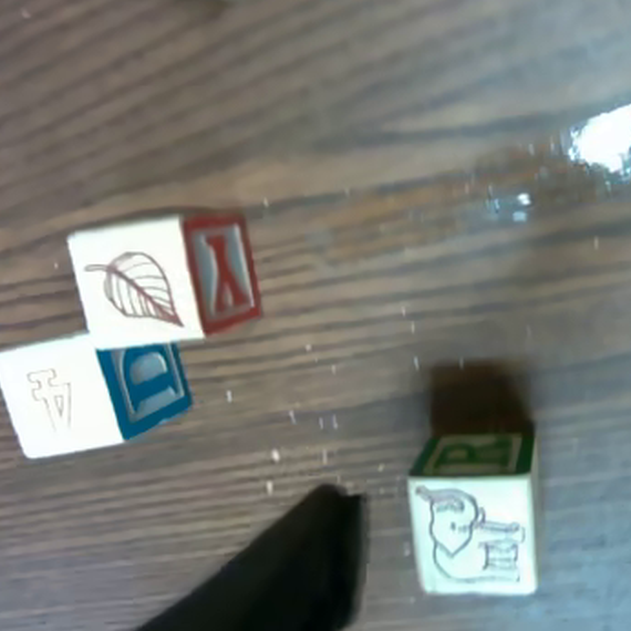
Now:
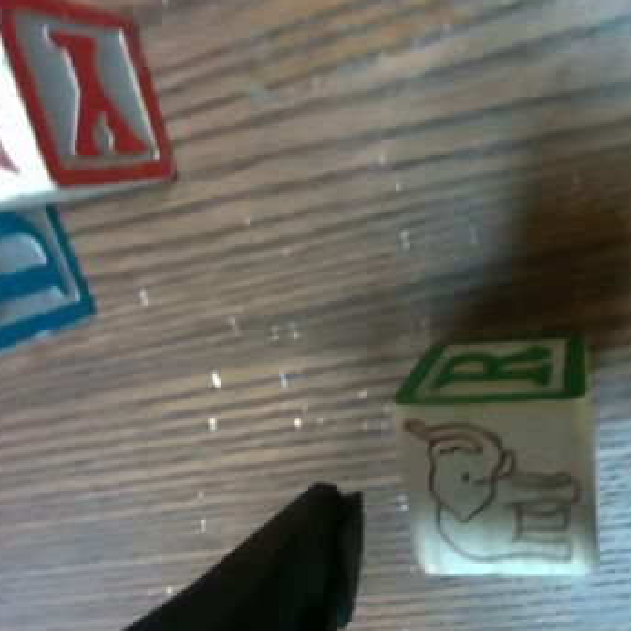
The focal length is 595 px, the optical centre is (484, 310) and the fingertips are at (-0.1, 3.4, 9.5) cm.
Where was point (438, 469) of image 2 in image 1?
[435, 520]
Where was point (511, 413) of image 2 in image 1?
[484, 483]
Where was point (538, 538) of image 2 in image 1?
[499, 566]
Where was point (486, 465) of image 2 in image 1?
[466, 518]
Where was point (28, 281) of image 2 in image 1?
[157, 384]
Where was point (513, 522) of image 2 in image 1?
[483, 555]
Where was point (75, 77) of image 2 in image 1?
[215, 263]
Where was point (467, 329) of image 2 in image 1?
[456, 424]
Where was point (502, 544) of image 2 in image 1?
[476, 570]
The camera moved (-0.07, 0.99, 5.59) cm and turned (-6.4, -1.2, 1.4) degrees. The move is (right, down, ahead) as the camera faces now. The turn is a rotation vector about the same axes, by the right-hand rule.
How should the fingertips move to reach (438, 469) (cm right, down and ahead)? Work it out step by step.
Match in image 1: (435, 520)
Lens distortion: small
Without the rotation = (435, 520) rotated by (6.4, 1.2, -1.4) degrees = (453, 449)
Disparity in y = 449 - 469 = -20 px
Pixels from centre = 449 - 310 = 139 px
Depth = (focal length * move down - pixels from centre * move ahead) / disparity = (595 * 0.99 - 139 * 5.59) / (-20) = (589.05 - 777.01) / (-20) = -187.96 / (-20) = 9.4 cm
Right of the camera = (x - centre x) * depth / focal length = (438 - 484) * 9.4 / 595 = -0.7 cm
Down from the camera = (y - centre y) * depth / focal length = (469 - 310) * 9.4 / 595 = 2.5 cm
From the fingertips = (right, down, depth) - fingertips = (-0.7, 2.5, 9.4) - (-0.1, 3.4, 9.5) = (-0.6, -0.9, -0.1) cm
Would the fingertips close on that exact spot? yes
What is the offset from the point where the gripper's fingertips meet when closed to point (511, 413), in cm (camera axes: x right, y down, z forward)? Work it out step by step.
Match in image 1: (484, 483)
Lens distortion: small, but the point shifts too little to triangulate reliably
Depth by eye ~ 8.4 cm
Right of the camera = (x - centre x) * depth / focal length = (511 - 484) * 8.4 / 595 = 0.4 cm
Down from the camera = (y - centre y) * depth / focal length = (413 - 310) * 8.4 / 595 = 1.5 cm
From the fingertips = (right, down, depth) - fingertips = (0.4, 1.5, 8.4) - (-0.1, 3.4, 9.5) = (0.5, -1.9, -1.1) cm
Would the fingertips close on that exact spot? no
